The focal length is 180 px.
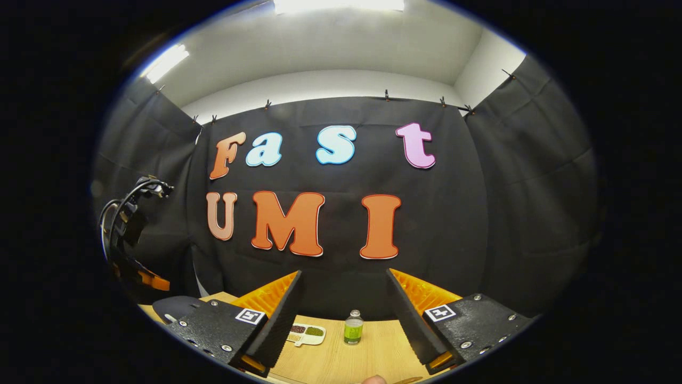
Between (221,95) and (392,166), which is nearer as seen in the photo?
(392,166)

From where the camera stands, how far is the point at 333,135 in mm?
757

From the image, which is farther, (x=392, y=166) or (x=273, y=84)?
(x=273, y=84)

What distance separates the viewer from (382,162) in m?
0.709

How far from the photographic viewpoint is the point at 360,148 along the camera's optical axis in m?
0.733

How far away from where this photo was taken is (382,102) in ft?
2.688

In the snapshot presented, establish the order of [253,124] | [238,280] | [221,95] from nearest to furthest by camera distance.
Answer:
[238,280] → [253,124] → [221,95]

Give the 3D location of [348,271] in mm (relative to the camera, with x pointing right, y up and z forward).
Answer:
(24, -348, 626)

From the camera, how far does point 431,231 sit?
624mm

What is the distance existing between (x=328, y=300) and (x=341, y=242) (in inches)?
12.12

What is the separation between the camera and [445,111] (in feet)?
2.590

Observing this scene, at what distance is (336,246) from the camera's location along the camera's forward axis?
65.1 cm

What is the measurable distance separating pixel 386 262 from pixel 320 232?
0.300m

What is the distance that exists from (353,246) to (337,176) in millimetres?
333

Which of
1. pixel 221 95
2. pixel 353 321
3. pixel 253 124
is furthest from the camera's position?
pixel 221 95

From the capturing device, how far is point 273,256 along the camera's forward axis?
665 millimetres

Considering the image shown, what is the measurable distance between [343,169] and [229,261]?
78.3 cm

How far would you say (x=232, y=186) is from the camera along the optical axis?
2.380ft

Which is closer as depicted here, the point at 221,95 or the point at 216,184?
the point at 216,184

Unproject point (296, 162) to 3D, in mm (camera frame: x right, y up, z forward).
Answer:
(-207, 172, 739)

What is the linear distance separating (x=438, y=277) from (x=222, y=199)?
43.57 inches

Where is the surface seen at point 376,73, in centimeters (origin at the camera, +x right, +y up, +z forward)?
(39.6, 159.9, 145.2)

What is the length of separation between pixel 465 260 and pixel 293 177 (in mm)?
893
